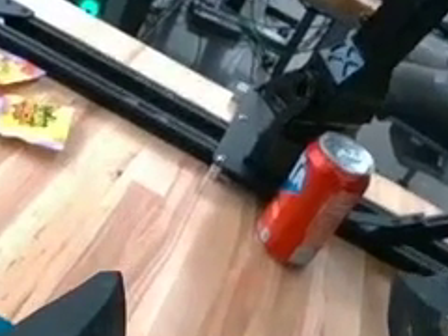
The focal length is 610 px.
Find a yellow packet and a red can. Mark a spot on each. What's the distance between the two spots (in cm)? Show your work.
Yellow packet: pixel (32, 120), depth ~ 57.4 cm
Red can: pixel (323, 187), depth ~ 52.8 cm
Gap in the image plane ~ 27.5 cm
Depth gap = 57.4 - 52.8 = 4.6 cm
Total distance = sqrt(gap in the image plane**2 + depth gap**2) = sqrt(27.5**2 + 4.6**2) = 27.9 cm
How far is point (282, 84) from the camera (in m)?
0.630
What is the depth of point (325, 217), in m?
0.547
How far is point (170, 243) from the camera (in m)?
0.541
